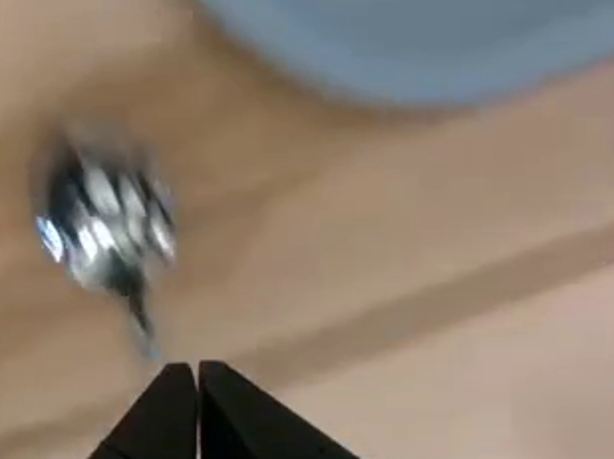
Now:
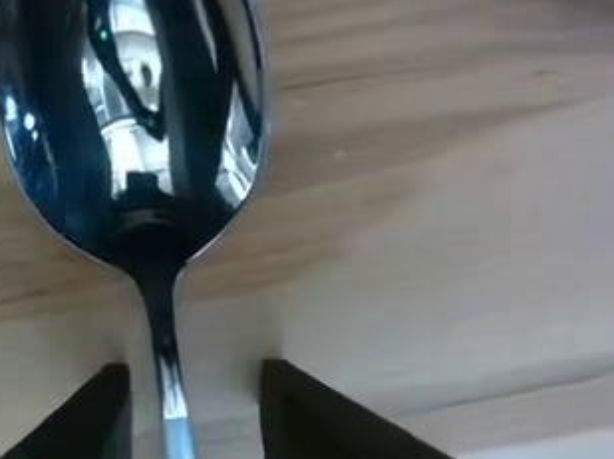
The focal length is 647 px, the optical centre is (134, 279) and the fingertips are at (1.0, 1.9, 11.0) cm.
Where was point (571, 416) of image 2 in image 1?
[377, 341]
